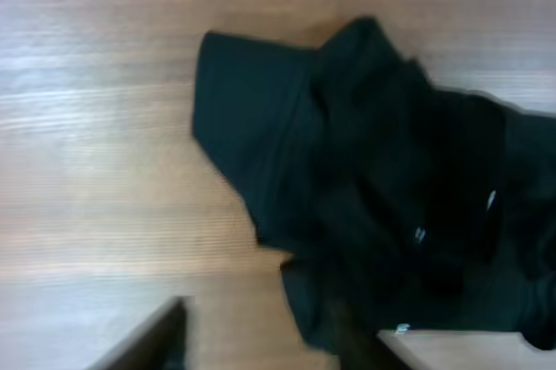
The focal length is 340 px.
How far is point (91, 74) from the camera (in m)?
0.216
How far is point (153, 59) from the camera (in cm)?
21.9
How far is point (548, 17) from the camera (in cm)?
24.3
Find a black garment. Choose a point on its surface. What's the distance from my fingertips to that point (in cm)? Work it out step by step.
Where the fingertips would meet: at (260, 312), depth ~ 9.5 cm
Black garment: at (422, 189), depth ~ 22.6 cm
Forward = object depth - fingertip depth = 22.6 - 9.5 = 13.1 cm
Right of the fingertips ~ 10.6 cm
Down from the fingertips ~ -3.5 cm
Distance = sqrt(forward**2 + right**2 + down**2) = sqrt(13.1**2 + 10.6**2 + (-3.5)**2) = 17.2 cm
